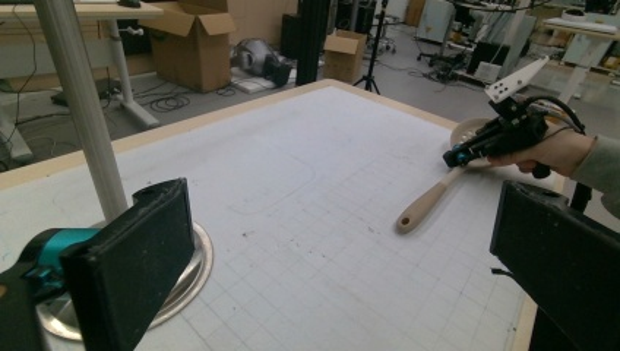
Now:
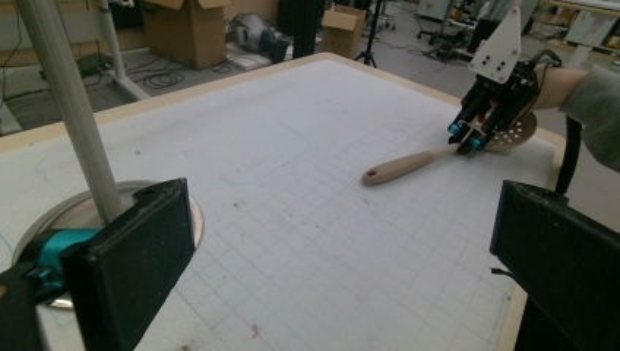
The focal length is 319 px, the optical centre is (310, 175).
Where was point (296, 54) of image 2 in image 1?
[299, 78]
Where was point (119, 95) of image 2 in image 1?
[126, 119]
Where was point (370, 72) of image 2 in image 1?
[373, 99]
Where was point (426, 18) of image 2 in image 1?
[425, 40]
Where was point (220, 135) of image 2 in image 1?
[228, 164]
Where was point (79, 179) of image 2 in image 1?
[95, 209]
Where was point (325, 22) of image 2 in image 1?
[327, 46]
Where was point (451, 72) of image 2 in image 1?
[451, 93]
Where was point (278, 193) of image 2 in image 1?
[285, 223]
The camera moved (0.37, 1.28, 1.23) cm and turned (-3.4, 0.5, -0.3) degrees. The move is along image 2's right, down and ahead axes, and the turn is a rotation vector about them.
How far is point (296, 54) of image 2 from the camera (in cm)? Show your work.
In image 1: (299, 78)
Lens distortion: small
Corrected for the turn = (299, 78) rotated by (3.4, -0.5, 0.3) degrees = (297, 57)
Disparity in y = 57 − 54 = 3 px, too small to triangulate
Depth ≈ 179.3 cm
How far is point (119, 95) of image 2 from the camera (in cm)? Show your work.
In image 1: (126, 119)
Lens distortion: small
Corrected for the turn = (126, 119) rotated by (3.4, -0.5, 0.3) degrees = (120, 98)
Disparity in y = 98 − 95 = 3 px, too small to triangulate
Depth ≈ 182.1 cm
